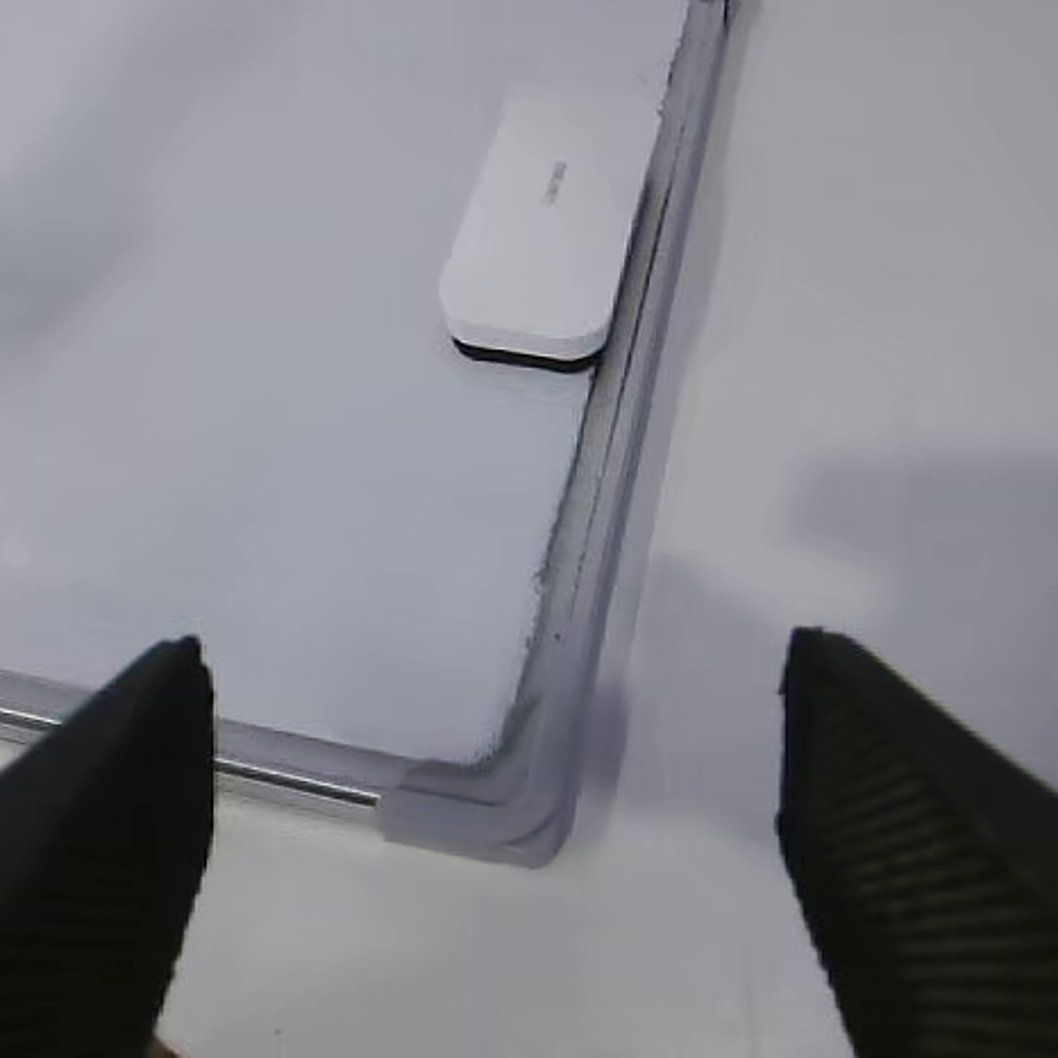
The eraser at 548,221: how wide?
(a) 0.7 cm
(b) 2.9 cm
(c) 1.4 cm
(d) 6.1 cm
d
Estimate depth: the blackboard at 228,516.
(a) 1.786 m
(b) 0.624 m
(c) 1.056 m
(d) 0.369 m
d
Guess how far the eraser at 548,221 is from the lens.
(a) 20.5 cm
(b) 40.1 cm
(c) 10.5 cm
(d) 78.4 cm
b
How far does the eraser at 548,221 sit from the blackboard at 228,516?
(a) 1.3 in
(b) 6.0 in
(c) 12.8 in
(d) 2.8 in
b
